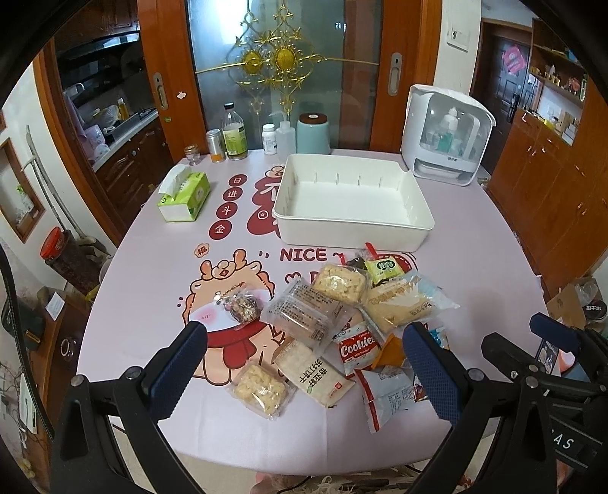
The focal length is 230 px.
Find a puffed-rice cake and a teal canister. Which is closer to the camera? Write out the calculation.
Puffed-rice cake: pixel (340, 283), depth ≈ 38.7 cm
Teal canister: pixel (314, 133), depth ≈ 63.0 cm
Compare the depths: 38.7 < 63.0
Answer: puffed-rice cake
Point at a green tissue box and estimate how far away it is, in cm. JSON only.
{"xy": [184, 196], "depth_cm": 50.1}
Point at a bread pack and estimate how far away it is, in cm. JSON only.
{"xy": [399, 304], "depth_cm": 35.0}
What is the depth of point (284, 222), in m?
0.42
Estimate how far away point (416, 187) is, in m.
0.48
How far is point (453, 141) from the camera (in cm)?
53.6
